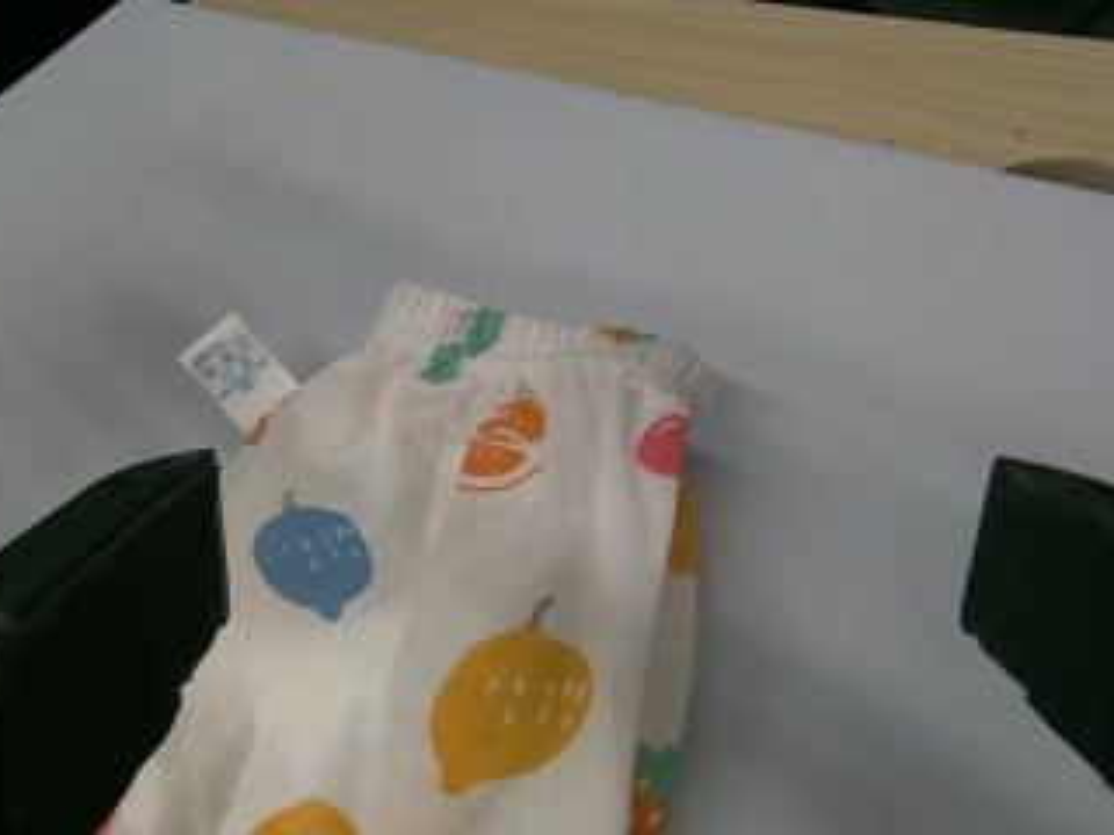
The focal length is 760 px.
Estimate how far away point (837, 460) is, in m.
0.180
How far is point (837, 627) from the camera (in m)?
0.159
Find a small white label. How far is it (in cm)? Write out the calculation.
Location: (228, 360)
Opposite edges: (207, 336), (269, 406)
Span in pixels = sqrt((269 - 207)^2 + (406 - 336)^2) = 94 px
Physical span: about 2.6 cm
Depth = focal length * physical span / span in pixels = 760 * 2.6 / 94 = 21.0 cm
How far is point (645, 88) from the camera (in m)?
0.322
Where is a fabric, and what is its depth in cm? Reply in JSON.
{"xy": [440, 687], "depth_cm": 15.1}
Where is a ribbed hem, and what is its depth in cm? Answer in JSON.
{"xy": [429, 318], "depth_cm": 20.3}
